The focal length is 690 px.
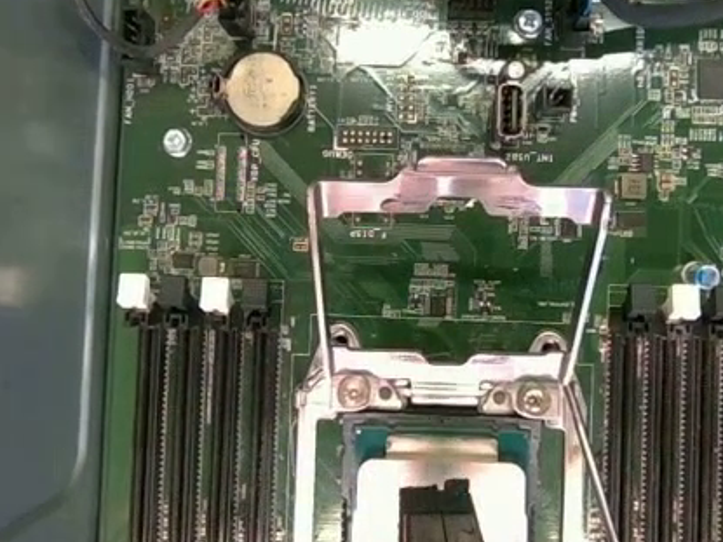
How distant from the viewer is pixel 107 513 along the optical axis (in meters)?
0.19

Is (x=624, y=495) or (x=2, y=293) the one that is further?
(x=624, y=495)

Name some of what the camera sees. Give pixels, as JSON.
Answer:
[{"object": "cpu cover", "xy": [464, 196]}]

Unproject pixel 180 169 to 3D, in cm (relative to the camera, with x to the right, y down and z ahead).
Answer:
(-4.9, -2.8, 18.9)

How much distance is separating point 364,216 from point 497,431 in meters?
0.07

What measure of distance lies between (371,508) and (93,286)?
0.300 feet

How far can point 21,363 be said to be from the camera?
0.511 ft

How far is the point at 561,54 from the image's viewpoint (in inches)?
7.15

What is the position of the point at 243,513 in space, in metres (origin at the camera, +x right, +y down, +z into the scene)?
(-0.031, 0.063, 0.186)

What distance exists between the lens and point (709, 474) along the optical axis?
0.18m

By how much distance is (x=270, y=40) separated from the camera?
0.615 ft

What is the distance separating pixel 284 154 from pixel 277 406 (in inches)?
2.65

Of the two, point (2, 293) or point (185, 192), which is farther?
point (185, 192)

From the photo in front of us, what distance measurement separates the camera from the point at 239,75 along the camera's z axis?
0.18m

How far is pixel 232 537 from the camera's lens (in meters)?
0.19

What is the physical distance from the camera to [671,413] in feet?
0.58

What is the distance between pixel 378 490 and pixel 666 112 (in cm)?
12.4

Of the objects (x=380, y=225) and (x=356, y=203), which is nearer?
(x=356, y=203)
